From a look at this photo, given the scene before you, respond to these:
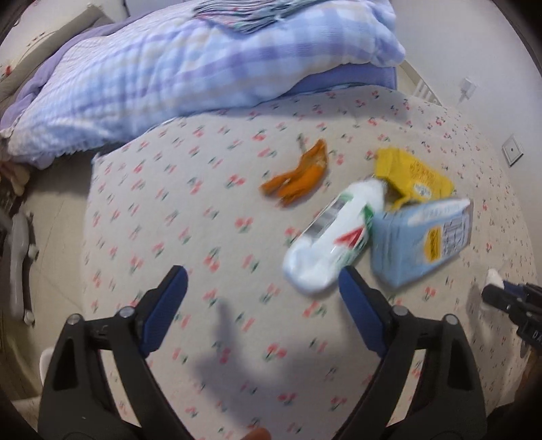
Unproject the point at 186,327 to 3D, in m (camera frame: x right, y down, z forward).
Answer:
(-0.063, 0.095, 0.146)

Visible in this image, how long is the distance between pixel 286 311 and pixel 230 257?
64 mm

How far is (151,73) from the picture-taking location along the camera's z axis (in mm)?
239

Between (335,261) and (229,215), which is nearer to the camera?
(335,261)

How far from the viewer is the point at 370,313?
0.071 m

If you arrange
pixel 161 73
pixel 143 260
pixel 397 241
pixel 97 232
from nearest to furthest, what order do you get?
pixel 397 241
pixel 143 260
pixel 97 232
pixel 161 73

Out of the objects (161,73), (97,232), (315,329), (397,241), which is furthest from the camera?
(161,73)

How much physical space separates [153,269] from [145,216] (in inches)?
2.25

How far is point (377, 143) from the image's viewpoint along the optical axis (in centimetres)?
21.3

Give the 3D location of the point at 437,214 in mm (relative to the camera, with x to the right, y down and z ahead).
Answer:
(137, 1, 121)

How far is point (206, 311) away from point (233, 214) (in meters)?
0.088

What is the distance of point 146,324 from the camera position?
0.062 metres

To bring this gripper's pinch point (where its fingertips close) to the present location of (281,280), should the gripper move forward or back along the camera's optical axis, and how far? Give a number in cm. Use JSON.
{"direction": "forward", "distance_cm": 3.0}

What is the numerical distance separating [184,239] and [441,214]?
8.81 inches

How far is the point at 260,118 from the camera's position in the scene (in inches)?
9.34

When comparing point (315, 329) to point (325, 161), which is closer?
point (315, 329)

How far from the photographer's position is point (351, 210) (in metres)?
0.148

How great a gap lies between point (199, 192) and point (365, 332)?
18.1cm

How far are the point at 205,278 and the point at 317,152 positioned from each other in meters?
0.150

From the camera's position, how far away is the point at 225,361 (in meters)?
0.133

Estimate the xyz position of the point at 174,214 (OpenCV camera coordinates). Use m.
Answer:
(-0.085, 0.001, 0.190)

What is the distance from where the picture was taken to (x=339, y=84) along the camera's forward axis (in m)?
0.239

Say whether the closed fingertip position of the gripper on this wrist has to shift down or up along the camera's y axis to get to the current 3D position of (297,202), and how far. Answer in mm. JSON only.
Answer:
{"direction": "up", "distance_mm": 45}

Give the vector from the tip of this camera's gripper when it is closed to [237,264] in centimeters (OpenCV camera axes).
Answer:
(-2.1, 0.7, 3.7)

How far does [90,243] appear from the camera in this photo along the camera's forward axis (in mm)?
193

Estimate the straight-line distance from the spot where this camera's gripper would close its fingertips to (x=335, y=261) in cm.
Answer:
5.0
